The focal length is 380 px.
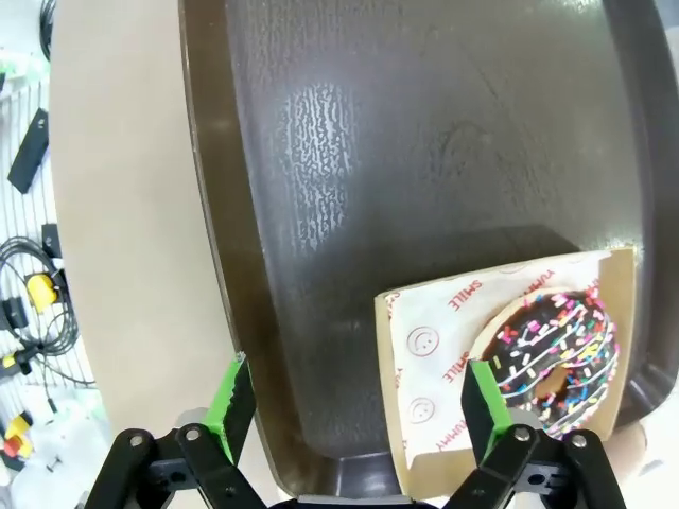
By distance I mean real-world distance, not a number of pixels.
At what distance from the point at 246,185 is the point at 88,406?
0.57 metres

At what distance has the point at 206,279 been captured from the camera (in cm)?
41.5

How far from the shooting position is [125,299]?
0.42m

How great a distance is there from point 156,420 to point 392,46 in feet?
1.76

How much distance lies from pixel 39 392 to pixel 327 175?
0.73m

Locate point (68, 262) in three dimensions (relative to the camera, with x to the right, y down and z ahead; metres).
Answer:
(-0.348, -0.001, 0.408)

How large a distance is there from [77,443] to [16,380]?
0.823 ft

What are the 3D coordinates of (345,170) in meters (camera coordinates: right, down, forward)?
(0.005, -0.093, 0.378)

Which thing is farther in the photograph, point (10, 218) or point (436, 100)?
point (10, 218)

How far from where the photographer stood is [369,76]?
1.156 feet

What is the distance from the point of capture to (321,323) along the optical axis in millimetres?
414

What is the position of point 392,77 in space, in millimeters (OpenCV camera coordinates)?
(51, -184, 351)

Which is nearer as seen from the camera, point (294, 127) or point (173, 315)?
point (294, 127)

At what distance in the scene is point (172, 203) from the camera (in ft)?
1.31

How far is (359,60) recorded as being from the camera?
35.0 centimetres

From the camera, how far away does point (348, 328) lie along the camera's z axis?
0.41m

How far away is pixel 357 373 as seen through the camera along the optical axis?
426 millimetres

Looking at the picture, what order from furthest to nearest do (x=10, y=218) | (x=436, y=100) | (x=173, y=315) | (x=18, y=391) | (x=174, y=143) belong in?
(x=18, y=391), (x=10, y=218), (x=173, y=315), (x=174, y=143), (x=436, y=100)

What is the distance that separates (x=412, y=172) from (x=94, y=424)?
70.6cm

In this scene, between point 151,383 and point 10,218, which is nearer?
point 151,383

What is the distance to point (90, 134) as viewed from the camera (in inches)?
14.92

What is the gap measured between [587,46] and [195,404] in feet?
2.15

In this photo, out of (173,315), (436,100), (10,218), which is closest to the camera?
(436,100)
